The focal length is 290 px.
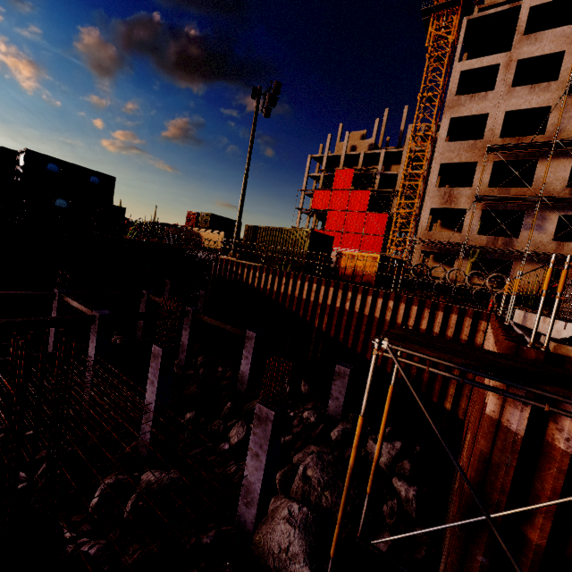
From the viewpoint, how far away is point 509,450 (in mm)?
4137

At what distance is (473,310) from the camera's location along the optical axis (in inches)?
438

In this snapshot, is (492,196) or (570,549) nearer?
(570,549)

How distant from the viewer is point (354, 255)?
52.2 feet

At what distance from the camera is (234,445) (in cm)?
1125

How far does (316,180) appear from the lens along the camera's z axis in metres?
64.6

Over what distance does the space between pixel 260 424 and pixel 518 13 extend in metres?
37.1

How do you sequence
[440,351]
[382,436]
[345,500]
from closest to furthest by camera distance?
[440,351]
[345,500]
[382,436]

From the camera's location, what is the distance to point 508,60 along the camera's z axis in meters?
23.4

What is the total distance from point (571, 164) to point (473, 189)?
613cm

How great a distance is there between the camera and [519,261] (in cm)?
2270

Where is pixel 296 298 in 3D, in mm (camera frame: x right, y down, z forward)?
(565, 712, 15719)

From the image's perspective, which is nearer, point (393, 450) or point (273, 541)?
point (273, 541)

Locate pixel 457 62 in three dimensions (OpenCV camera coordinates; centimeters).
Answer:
(1534, -2007, 2564)

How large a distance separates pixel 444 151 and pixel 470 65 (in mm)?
7301

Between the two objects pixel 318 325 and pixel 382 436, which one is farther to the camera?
pixel 318 325

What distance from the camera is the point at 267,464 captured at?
7441 millimetres

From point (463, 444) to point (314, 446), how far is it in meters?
5.04

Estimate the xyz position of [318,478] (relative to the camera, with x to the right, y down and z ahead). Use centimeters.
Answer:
(98, 576, 855)

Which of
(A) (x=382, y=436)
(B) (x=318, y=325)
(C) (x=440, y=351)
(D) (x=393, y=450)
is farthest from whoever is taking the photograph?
(B) (x=318, y=325)

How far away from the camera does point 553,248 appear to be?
70.8 ft

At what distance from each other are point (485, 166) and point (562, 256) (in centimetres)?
935

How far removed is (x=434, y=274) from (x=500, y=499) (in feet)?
107
